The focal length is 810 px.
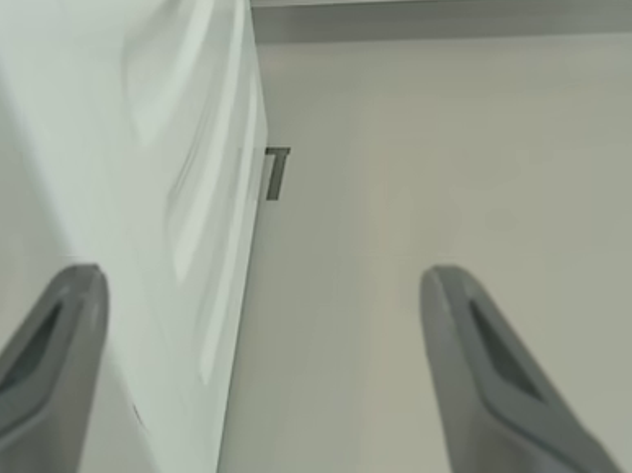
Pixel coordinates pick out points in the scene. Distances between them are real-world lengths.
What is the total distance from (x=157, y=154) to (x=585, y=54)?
0.656 m

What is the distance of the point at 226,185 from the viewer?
2.023ft

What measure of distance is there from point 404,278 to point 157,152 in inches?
12.77

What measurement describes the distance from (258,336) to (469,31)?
0.519m

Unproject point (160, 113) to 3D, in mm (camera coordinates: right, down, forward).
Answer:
(-88, -69, 439)

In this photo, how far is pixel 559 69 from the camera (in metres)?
0.916

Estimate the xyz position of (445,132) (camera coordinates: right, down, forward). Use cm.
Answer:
(12.7, -10.8, 84.8)

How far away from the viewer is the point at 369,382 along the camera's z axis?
2.028 feet

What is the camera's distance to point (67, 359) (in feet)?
0.298

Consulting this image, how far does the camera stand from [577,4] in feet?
3.335

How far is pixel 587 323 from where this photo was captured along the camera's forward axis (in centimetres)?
64.9

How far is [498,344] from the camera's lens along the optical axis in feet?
0.346

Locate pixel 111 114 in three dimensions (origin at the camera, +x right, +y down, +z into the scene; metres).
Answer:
(-0.093, -0.056, 0.354)

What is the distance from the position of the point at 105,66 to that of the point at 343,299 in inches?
14.82

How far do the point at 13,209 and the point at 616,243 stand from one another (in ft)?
1.839

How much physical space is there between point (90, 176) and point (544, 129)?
61.3cm

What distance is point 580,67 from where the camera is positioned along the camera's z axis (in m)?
0.917

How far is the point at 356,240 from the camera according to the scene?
740 millimetres
